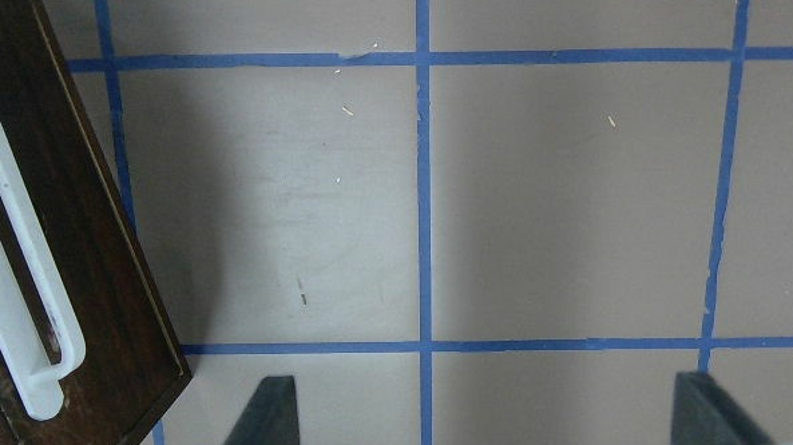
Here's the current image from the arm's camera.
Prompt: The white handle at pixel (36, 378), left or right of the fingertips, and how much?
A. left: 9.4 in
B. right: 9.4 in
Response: A

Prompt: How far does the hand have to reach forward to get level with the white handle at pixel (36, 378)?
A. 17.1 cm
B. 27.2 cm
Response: A

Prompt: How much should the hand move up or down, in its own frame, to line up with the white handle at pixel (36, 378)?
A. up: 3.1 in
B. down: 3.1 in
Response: B

